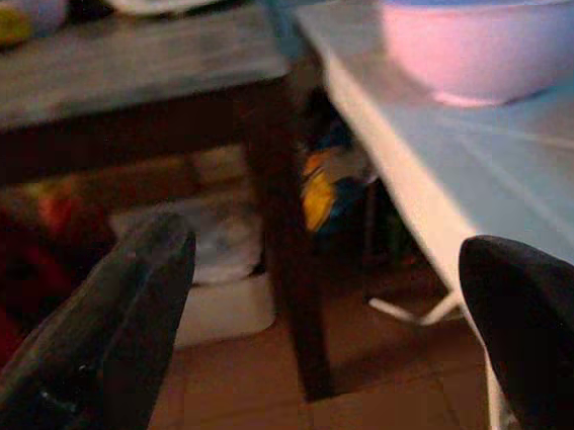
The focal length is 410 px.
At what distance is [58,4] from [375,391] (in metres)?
1.012

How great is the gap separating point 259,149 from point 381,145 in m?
0.229

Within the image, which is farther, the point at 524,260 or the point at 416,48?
the point at 416,48

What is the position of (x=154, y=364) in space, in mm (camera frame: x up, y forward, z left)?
(-27, 76, 24)

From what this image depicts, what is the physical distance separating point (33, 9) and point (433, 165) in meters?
0.881

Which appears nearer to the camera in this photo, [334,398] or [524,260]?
[524,260]

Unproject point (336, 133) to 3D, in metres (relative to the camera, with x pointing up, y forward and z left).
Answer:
(0.165, 0.823, -0.100)

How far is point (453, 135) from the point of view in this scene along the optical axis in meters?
0.237

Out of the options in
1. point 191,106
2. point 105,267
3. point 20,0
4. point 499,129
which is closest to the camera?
point 105,267

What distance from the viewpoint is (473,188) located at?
0.636ft

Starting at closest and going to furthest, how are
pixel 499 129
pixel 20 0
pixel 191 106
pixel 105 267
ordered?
pixel 105 267 < pixel 499 129 < pixel 191 106 < pixel 20 0

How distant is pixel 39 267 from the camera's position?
95.5 centimetres

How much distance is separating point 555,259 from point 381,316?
3.180 feet

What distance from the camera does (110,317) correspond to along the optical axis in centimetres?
6.3

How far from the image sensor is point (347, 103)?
375mm

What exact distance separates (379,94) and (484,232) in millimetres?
172

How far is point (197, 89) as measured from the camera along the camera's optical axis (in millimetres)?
428

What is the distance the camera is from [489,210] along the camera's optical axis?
17.9cm

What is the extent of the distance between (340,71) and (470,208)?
24.6cm

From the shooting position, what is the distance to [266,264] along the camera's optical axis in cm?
90.6

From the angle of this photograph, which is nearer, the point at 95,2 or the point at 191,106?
the point at 191,106

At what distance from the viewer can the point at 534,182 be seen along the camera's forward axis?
19.0cm

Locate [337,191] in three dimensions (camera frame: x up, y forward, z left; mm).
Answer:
(45, 801, -99)
